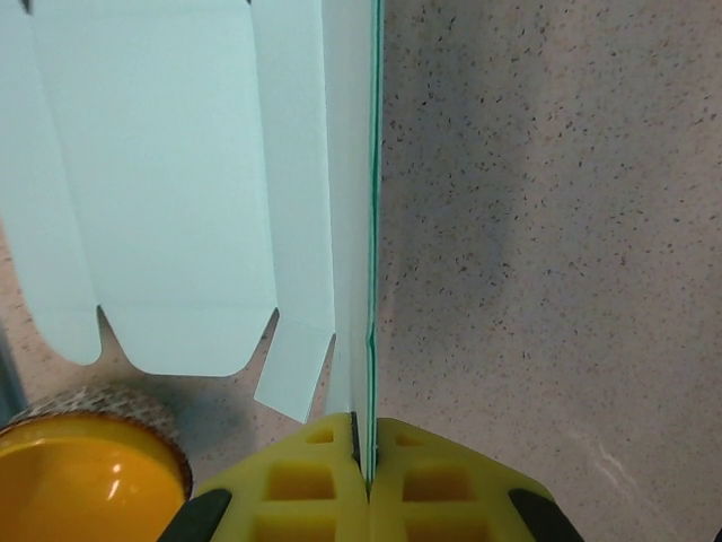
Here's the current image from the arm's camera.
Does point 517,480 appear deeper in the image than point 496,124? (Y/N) N
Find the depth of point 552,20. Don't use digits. twenty-five centimetres
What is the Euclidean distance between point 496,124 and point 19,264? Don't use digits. twenty-nine centimetres
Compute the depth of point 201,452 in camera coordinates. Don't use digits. thirty-three centimetres
